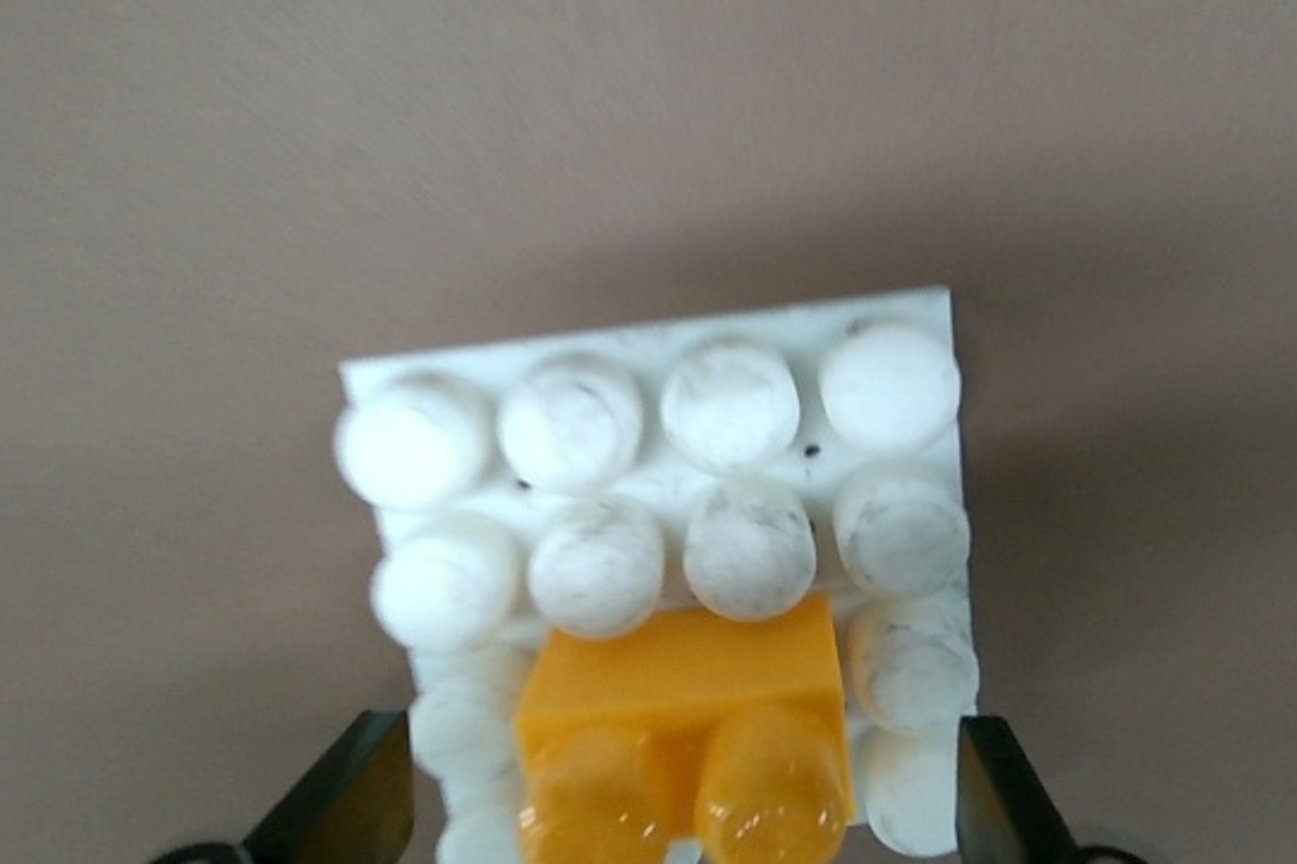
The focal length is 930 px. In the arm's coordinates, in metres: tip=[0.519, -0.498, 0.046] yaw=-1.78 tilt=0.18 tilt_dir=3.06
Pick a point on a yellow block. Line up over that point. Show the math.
Yellow block: at (683, 750)
Going straight down, the gripper lands at: (688, 736)
Error right in the image ≈ 0.000 m
Error up in the image ≈ 0.007 m
Image right, in the arm's axes = (cos(yaw), sin(yaw)) = (cos(-1.78), sin(-1.78)) = (-0.208, -0.978)
Image up, in the arm's axes = (-sin(yaw), cos(yaw)) = (0.978, -0.208)
Move = error right · image right + error up · image up = 0.000 · (-0.208, -0.978) + 0.007 · (0.978, -0.208) = (0.007, -0.001) m
New position = tip + move = (0.519, -0.498) + (0.007, -0.001) = (0.526, -0.499) m
Distance to move = √(0.007² + (-0.001)²) = 0.007 m
Lined up before moving (within 0.02 m)? 0.007 < 0.02, so yes
